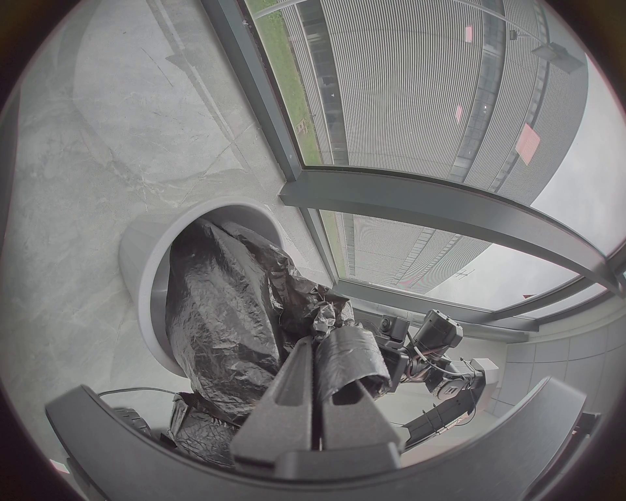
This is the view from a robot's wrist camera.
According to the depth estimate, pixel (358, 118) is 37.6 cm from the camera.
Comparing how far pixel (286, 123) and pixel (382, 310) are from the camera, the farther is pixel (382, 310).
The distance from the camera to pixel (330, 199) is 52.2 cm.
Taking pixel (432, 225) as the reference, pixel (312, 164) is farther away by 12.7 cm.
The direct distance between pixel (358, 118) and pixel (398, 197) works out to 25.4 cm.
